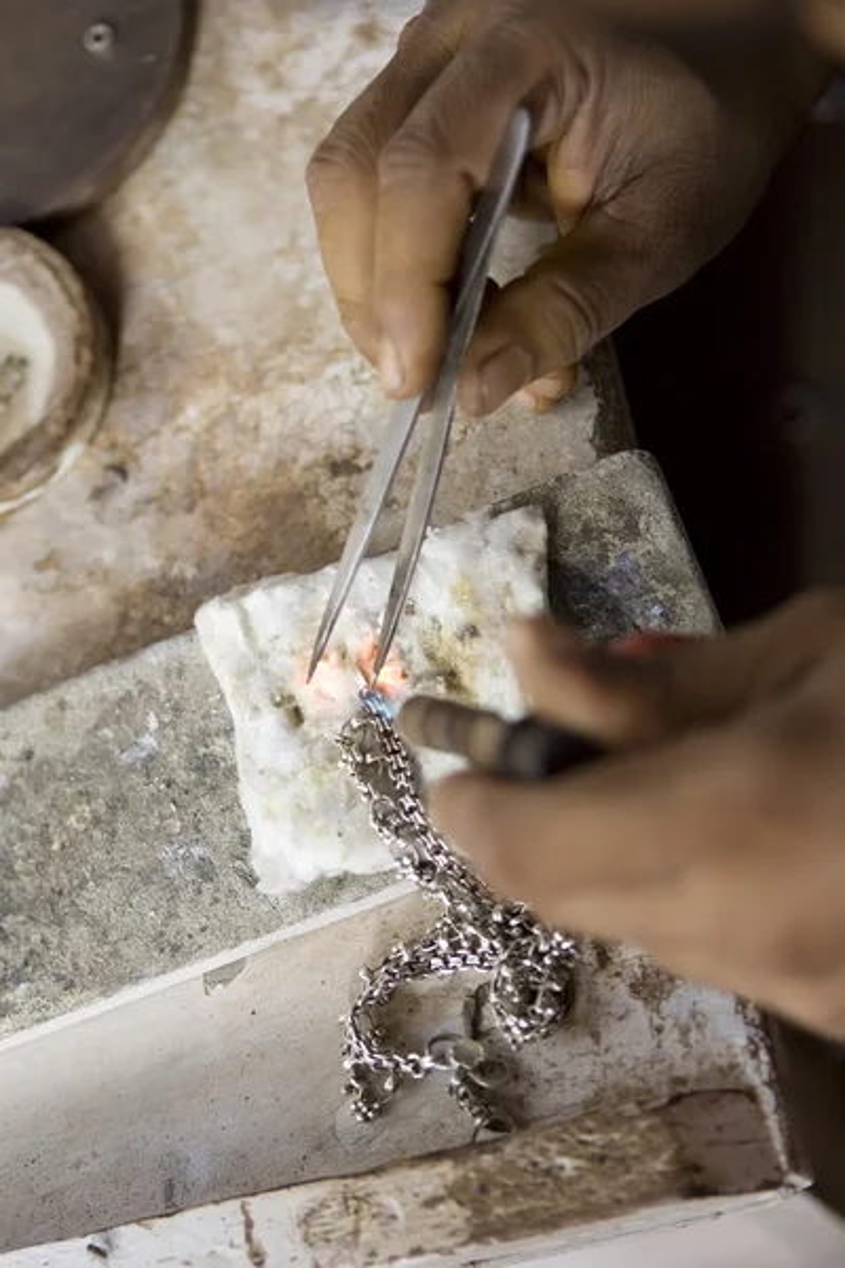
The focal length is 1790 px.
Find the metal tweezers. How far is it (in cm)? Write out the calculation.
Position in the image: (432, 421)
Endpoints: (309, 679), (524, 113)
Apparent span = √((524 - 309)² + (679 - 113)²) = 605 px
Actual span ≈ 15.0 cm
Depth = focal length × actual span / apparent span = 1790 × 15.0 / 605 = 44.4 cm
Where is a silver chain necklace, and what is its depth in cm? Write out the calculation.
Position in the image: (444, 945)
Endpoints: (377, 692), (491, 1127)
Apparent span = √((491 - 377)² + (1127 - 692)²) = 450 px
Actual span ≈ 12.0 cm
Depth = focal length × actual span / apparent span = 1790 × 12.0 / 450 = 47.7 cm
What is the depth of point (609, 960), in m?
0.466
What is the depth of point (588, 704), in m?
0.318
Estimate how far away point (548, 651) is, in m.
0.321
